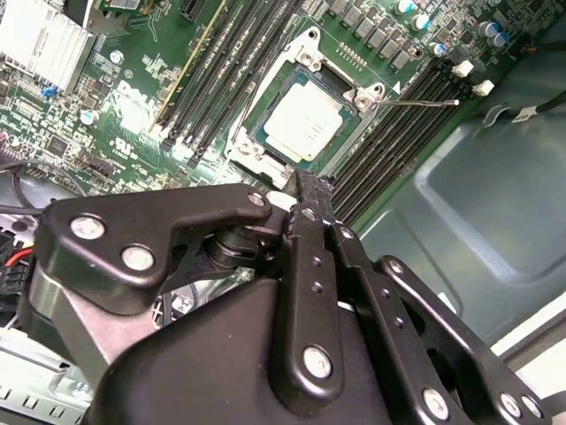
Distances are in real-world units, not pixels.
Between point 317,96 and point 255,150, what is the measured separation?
0.055m

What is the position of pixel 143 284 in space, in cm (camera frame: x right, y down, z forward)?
(-2.6, 1.4, 6.5)

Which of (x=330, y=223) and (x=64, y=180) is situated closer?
(x=330, y=223)

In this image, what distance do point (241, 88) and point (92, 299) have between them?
18.9 centimetres

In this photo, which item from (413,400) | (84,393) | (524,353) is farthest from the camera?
(84,393)

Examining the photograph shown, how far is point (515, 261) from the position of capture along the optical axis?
0.528 feet

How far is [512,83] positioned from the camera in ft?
0.735

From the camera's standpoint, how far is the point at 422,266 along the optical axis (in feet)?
0.675

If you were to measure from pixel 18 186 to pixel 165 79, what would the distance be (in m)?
0.139

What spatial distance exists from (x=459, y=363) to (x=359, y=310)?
32mm

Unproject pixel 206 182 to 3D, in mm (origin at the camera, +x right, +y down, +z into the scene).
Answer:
(-56, -21, 260)

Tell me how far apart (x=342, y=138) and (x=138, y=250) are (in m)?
0.200

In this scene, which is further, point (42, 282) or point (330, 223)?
point (330, 223)

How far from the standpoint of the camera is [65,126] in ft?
0.781

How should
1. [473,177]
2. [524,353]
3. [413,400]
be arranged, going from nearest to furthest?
[413,400] → [524,353] → [473,177]

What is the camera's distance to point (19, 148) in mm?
244

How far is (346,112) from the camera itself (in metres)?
0.235

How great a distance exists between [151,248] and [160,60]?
18.8 centimetres

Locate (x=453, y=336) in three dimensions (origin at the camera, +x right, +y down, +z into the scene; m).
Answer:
(0.049, 0.036, 0.099)

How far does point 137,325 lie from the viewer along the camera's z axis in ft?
0.221

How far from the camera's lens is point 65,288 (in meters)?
0.066

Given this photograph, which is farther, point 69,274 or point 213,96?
point 213,96

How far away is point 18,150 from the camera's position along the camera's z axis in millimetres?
245
